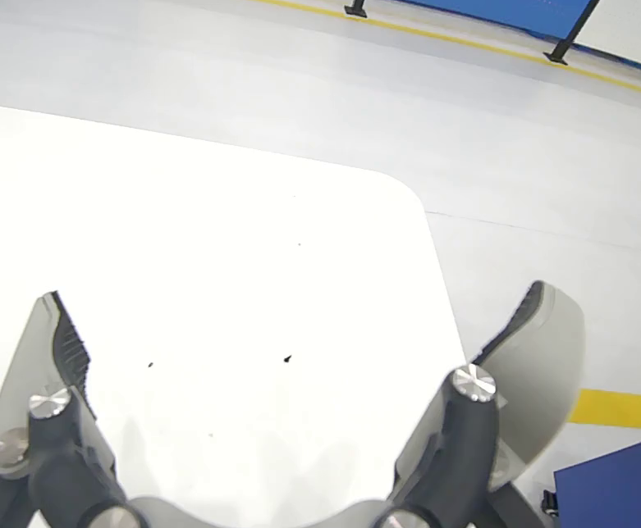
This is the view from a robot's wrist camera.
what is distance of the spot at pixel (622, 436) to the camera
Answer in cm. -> ~113.6 centimetres.
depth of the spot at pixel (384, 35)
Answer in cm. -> ~240.9 centimetres.
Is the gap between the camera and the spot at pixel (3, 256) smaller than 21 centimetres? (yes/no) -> No.
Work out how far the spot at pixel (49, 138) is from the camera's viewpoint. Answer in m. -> ~0.353 metres.
